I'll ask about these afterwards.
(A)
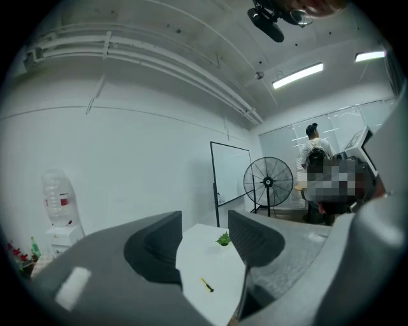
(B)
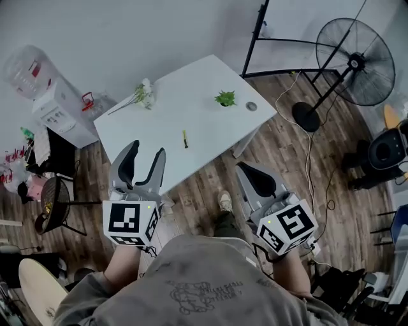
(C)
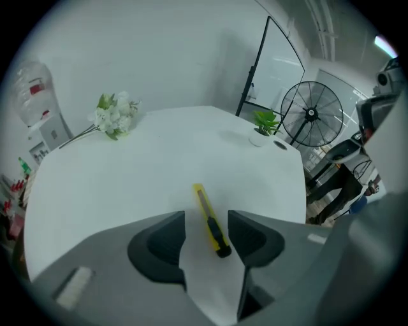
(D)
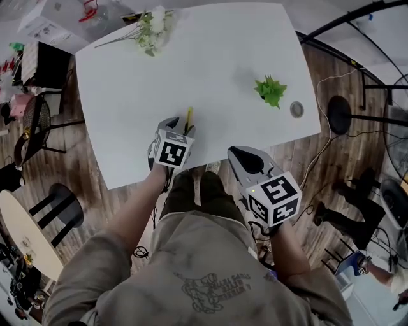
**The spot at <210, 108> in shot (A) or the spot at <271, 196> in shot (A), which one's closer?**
Looks like the spot at <271, 196> in shot (A).

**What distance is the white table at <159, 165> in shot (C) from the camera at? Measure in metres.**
Close to 0.16 m.

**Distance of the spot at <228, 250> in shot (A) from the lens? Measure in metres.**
It's 0.46 m away.

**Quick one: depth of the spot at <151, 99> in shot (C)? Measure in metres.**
Close to 0.63 m.

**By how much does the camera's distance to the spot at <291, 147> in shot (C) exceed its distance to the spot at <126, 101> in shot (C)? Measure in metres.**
It's 0.15 m farther away.

